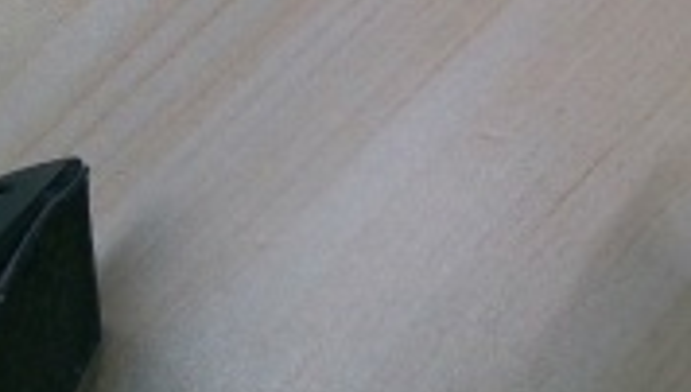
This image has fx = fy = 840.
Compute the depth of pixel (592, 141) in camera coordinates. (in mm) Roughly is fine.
118 mm
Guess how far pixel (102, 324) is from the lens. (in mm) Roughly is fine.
105 mm
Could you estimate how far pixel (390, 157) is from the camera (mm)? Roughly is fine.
116 mm
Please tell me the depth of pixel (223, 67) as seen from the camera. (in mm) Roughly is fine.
122 mm
